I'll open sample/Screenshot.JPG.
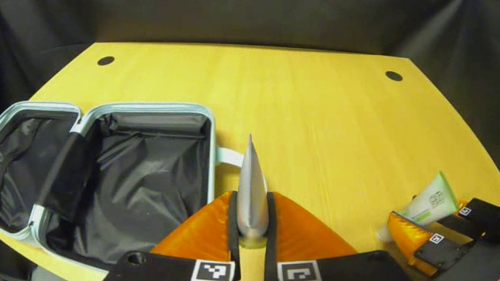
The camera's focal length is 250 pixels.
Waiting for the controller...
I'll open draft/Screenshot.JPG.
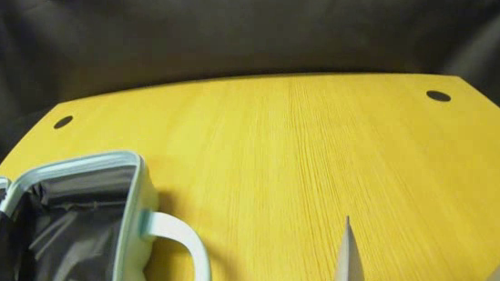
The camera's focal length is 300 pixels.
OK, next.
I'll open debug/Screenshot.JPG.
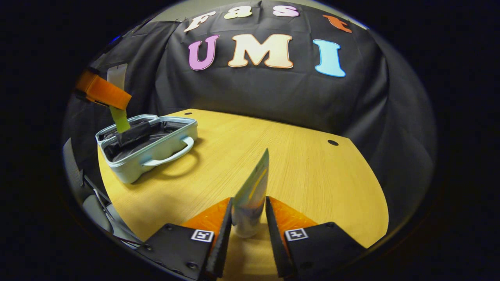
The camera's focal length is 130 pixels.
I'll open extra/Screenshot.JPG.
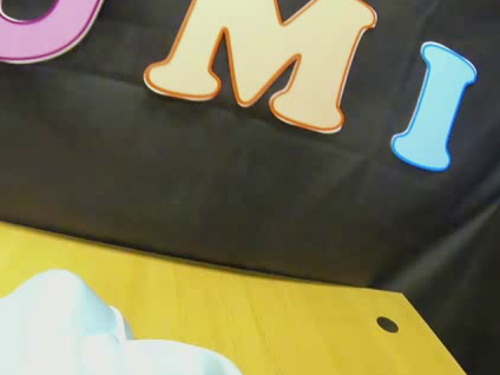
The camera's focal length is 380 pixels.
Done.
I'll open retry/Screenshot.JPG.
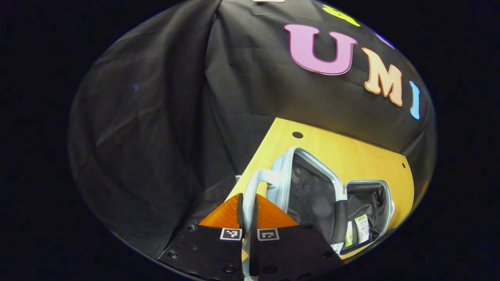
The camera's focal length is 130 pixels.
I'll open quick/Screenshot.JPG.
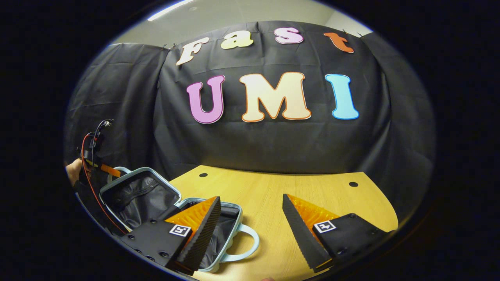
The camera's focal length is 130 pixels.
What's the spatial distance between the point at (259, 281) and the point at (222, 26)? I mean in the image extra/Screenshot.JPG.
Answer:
About 0.516 m.
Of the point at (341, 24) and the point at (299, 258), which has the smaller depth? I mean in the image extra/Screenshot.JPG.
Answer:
The point at (341, 24).
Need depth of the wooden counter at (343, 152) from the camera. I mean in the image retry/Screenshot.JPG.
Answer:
About 0.455 m.
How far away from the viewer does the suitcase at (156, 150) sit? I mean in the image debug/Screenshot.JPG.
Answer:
About 0.250 m.
